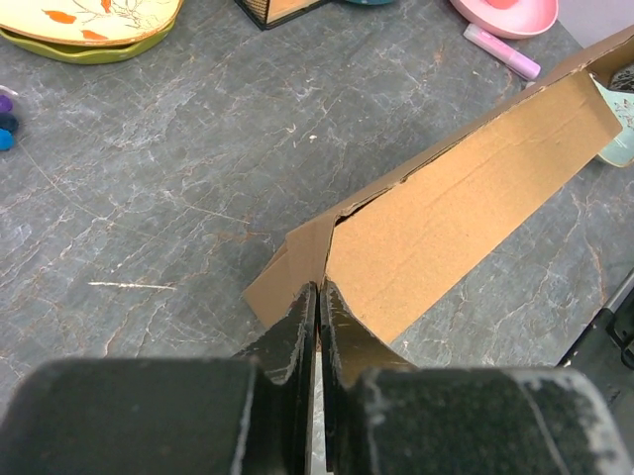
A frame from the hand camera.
The spot at <203, 127> is how far from the camera, in centimetres?
Answer:
It's about 38.9 centimetres away.
What depth does the camera see the spot at <524, 39> at, in centimetres?
Answer:
57.3 centimetres, roughly.
If I'm looking through this camera, how far away is the spot at <614, 133>, in centimetres?
Answer:
Roughly 26.7 centimetres.
Nearer to camera: the spot at <157, 414>, or the spot at <459, 67>?
Answer:
The spot at <157, 414> sits closer.
In this picture, how far from the camera is the spot at <240, 222>, in centimetres?
Answer:
The depth is 36.7 centimetres.
Compute the depth of the spot at <200, 83> in camera coordinates. (in centimetres)
Answer:
About 40.4 centimetres from the camera.
